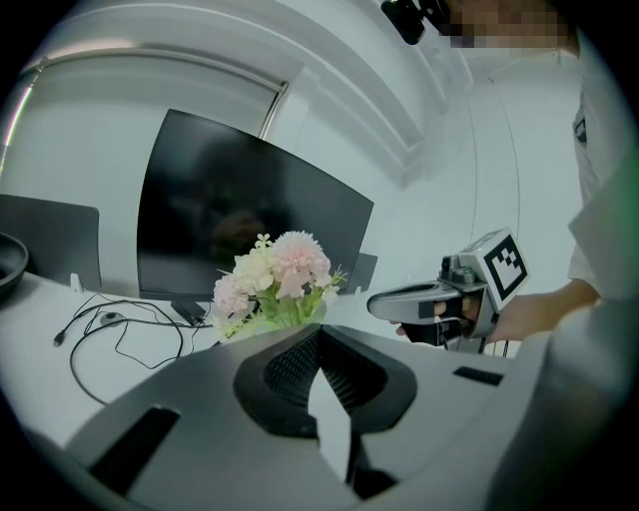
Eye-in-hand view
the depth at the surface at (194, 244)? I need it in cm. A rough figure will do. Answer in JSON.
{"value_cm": 24}
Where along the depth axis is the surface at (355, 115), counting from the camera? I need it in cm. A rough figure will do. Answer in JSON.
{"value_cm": 65}
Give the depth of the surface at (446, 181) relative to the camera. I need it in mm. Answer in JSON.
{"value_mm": 844}
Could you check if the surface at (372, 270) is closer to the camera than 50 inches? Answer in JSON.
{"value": true}
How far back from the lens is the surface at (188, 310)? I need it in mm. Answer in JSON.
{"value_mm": 303}
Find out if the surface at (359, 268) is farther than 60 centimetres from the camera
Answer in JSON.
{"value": true}
